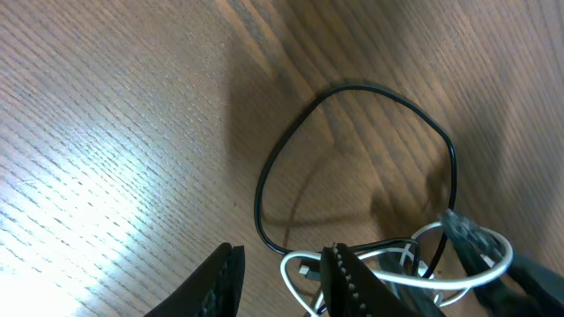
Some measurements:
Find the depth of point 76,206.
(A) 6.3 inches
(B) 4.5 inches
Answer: (A) 6.3 inches
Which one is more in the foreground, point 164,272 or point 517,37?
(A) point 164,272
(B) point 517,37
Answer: (A) point 164,272
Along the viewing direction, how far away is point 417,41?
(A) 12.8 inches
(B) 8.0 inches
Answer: (B) 8.0 inches
